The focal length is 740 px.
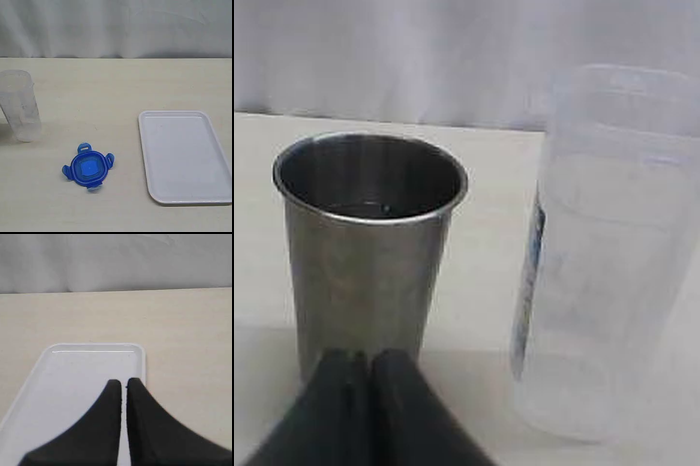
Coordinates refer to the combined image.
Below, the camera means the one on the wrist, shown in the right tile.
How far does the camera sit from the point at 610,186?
29.8 centimetres

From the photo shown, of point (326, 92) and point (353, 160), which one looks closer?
point (353, 160)

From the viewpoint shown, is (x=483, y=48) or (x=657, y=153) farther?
(x=483, y=48)

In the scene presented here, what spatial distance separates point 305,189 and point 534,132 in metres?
0.38

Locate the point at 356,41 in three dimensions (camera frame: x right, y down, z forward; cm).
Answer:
(-9.6, -16.6, 63.5)

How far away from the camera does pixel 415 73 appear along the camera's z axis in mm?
660

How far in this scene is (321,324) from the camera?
0.34 m

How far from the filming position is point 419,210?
36.8cm

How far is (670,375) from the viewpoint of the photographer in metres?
0.42

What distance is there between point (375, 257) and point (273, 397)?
4.38 inches

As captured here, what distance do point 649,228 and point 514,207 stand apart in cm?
26.1

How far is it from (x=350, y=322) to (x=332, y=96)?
1.222ft

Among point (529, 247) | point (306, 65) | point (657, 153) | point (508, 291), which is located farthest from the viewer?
point (306, 65)

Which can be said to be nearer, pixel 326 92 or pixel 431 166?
pixel 431 166

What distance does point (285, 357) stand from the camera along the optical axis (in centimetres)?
39.4

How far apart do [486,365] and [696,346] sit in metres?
0.13

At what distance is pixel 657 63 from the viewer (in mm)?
685

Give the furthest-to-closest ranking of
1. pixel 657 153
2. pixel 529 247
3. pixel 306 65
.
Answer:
pixel 306 65
pixel 529 247
pixel 657 153

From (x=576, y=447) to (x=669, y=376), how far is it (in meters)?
0.08

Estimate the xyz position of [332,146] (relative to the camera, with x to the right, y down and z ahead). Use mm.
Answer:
(-66, -43, 356)

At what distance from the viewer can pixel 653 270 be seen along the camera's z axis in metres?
0.32

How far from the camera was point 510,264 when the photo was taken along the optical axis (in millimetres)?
497

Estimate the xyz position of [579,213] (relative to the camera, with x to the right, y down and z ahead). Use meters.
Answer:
(0.045, -0.008, 0.309)
